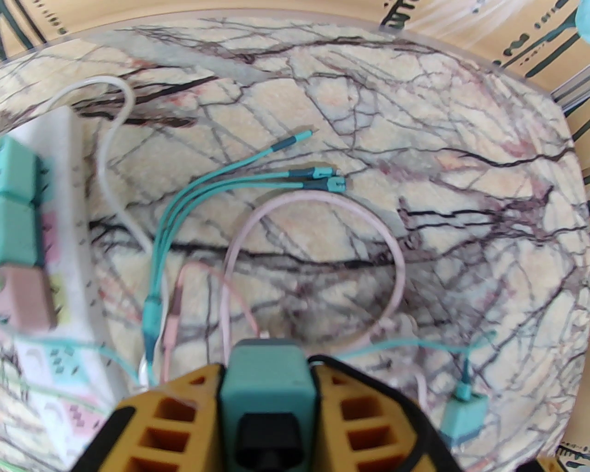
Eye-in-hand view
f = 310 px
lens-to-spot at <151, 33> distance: 232 mm.
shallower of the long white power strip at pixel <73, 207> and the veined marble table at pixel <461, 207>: The long white power strip.
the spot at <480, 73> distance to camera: 269 mm.
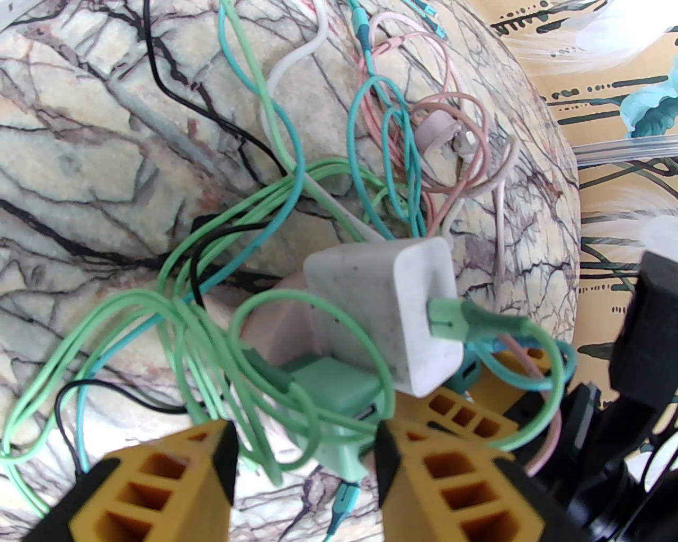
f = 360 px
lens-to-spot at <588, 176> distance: 592 mm.
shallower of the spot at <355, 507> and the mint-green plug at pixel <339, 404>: The mint-green plug at pixel <339, 404>.
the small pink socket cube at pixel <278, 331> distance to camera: 143 mm.
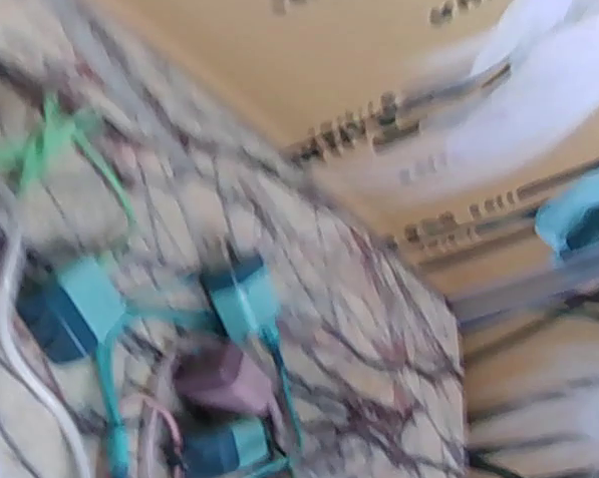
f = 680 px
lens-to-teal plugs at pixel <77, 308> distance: 306 mm.
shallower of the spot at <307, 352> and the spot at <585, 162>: The spot at <307, 352>.
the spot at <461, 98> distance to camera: 583 mm.
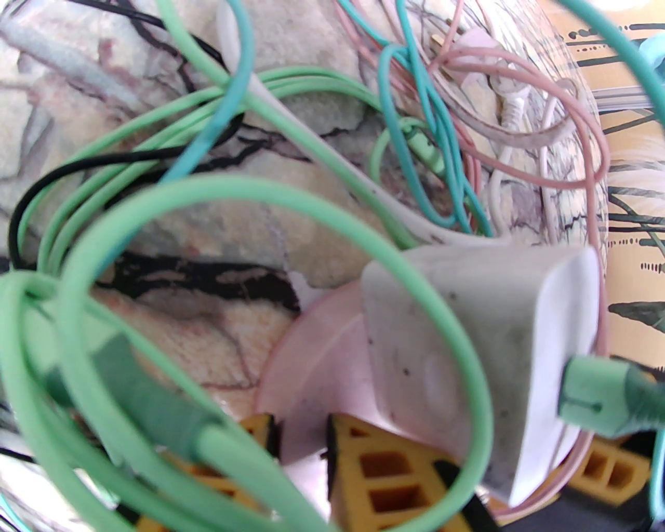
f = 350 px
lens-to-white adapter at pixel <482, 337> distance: 53 mm.
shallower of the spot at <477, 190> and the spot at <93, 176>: The spot at <93, 176>.
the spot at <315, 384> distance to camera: 93 mm.
